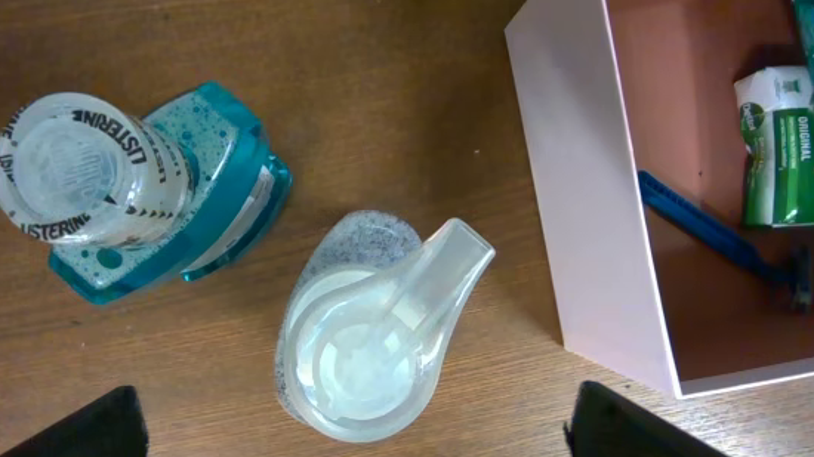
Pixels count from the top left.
* **fingertips to the green pack marked ORIGINAL at pixel (791, 193):** 283 millimetres.
